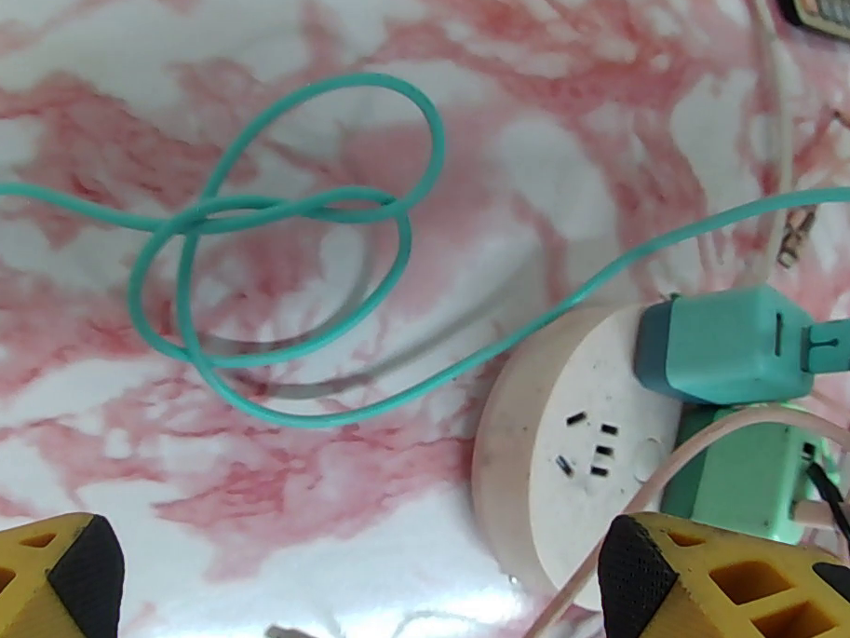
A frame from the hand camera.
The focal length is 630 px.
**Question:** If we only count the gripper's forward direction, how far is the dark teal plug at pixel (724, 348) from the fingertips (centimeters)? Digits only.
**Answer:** 4.8

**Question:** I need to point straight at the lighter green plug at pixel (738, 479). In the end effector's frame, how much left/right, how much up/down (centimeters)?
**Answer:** 11.7 to the right and 4.4 down

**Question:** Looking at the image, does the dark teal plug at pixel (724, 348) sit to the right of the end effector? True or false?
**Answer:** true

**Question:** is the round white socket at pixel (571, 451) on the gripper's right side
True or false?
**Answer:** true

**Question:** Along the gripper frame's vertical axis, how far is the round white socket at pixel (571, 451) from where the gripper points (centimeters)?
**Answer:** 4.0 down

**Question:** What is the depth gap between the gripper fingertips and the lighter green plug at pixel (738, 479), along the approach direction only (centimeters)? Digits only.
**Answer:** 3.4

